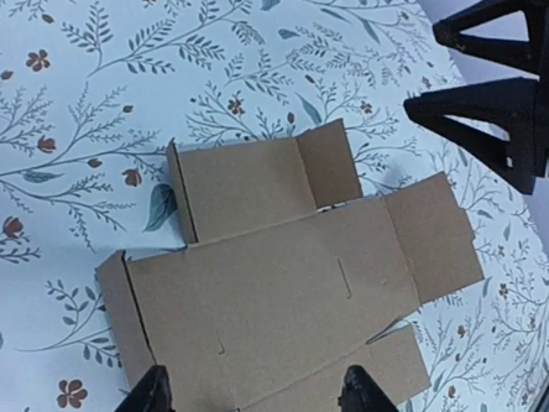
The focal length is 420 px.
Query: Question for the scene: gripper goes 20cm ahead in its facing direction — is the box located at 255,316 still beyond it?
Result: No
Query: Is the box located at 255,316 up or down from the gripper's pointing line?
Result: Down
